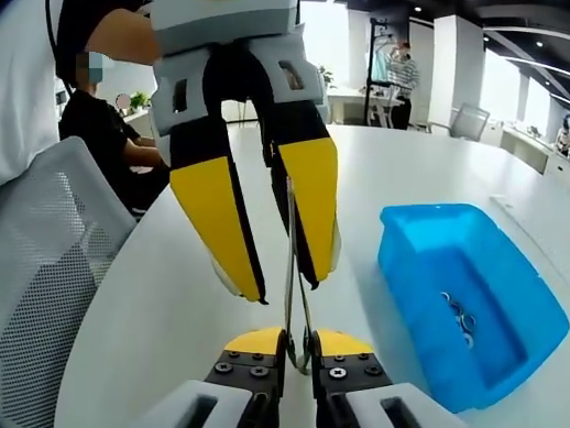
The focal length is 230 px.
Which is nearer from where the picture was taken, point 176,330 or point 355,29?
point 176,330

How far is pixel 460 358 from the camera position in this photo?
76 millimetres

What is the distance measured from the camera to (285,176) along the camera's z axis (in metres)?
0.080

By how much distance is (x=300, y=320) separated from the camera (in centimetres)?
15.6

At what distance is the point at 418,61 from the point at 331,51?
1.645 m

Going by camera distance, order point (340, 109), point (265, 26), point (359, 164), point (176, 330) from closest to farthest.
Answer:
1. point (265, 26)
2. point (176, 330)
3. point (359, 164)
4. point (340, 109)

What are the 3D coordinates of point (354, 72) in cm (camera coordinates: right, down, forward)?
(119.1, -255.3, 345.8)

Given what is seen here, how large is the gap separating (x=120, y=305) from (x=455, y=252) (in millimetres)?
336

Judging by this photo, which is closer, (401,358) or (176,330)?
(401,358)

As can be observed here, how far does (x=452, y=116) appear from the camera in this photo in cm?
292.4

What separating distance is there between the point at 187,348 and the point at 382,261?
0.173 meters

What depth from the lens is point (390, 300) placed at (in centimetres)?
16.3

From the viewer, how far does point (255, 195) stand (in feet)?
1.029

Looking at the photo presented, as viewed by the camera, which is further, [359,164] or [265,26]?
[359,164]

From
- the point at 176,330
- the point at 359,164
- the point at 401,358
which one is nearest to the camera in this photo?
the point at 401,358

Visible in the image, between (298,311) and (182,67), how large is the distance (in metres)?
0.175

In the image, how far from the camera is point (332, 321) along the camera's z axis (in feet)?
0.503

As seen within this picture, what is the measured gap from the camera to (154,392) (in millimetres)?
102

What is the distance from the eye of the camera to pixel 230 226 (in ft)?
0.229

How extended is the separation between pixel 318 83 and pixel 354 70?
14.275ft

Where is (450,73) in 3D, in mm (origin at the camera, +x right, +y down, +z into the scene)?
(2701, -2436, 2620)

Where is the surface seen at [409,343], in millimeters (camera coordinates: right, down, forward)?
(87, 92, 129)

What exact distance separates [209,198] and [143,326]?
0.499 ft
